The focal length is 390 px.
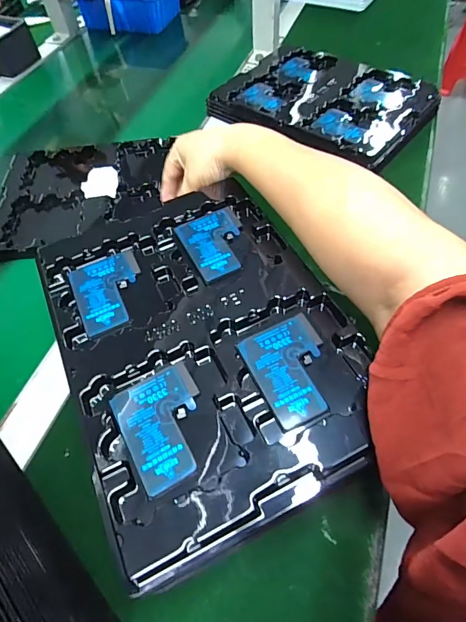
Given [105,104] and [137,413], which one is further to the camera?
[105,104]

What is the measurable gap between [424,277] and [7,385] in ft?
1.241

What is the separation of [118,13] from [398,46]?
58.2 centimetres

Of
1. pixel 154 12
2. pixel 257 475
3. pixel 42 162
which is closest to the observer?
pixel 257 475

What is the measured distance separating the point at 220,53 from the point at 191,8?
124 millimetres

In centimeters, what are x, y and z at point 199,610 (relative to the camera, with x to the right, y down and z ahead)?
(-2.4, 21.5, 28.0)

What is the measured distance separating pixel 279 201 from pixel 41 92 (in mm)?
672

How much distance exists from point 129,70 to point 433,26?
66.5 cm

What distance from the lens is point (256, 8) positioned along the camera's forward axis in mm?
700

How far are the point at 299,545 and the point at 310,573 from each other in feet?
0.061

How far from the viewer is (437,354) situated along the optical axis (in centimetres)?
21.7

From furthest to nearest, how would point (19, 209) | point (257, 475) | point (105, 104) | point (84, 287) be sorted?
point (105, 104), point (19, 209), point (84, 287), point (257, 475)

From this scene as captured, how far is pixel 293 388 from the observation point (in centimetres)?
27.6

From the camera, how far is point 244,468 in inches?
9.94

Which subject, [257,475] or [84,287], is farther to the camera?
[84,287]

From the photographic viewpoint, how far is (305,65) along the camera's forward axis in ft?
2.173

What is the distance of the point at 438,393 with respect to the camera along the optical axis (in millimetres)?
216

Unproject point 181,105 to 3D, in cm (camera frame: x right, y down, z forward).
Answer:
(-13.5, -54.3, 103.0)

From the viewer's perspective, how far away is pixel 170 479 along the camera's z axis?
24.9 cm

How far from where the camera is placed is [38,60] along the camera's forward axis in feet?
2.652

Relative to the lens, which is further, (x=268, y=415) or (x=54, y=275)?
(x=54, y=275)

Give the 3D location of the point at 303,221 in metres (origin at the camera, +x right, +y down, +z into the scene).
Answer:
(0.056, -0.071, 0.310)

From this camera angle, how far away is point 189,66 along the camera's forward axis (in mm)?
1005
